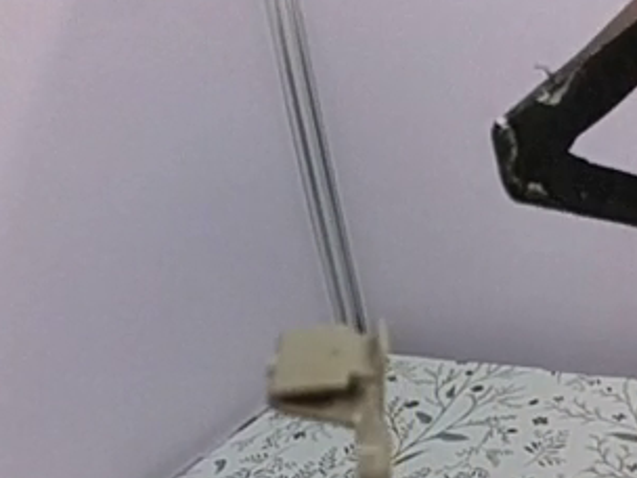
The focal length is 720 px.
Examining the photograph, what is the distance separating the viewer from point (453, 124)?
813 mm

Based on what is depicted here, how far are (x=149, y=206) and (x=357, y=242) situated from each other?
0.317 meters

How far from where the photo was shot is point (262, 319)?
86.0cm

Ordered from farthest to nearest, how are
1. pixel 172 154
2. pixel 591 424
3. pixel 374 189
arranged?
pixel 374 189 > pixel 172 154 > pixel 591 424

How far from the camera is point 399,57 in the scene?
0.831 metres

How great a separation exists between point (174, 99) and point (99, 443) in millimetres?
370

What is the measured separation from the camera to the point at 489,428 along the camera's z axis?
675 millimetres

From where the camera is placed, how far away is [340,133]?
91.6cm

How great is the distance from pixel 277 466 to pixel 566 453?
0.286 metres

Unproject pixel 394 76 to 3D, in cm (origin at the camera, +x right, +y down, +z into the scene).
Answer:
(8.9, -19.6, 84.3)

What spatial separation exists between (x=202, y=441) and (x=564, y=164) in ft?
2.325

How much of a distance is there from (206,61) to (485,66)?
0.314m

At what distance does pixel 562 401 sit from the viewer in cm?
69.1

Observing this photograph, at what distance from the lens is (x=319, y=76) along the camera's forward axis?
2.983 feet

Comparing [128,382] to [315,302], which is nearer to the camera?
[128,382]

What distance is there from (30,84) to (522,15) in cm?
50.0

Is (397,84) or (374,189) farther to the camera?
(374,189)

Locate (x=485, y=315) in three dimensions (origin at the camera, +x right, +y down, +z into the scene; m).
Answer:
(0.205, 0.093, 0.859)

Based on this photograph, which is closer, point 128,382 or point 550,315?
point 128,382

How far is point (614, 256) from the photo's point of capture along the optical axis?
737 mm

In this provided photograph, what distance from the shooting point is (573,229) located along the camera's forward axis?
760 millimetres

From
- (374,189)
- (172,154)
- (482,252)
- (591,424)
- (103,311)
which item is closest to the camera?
(591,424)

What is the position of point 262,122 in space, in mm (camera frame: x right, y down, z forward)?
(-69, -144, 877)
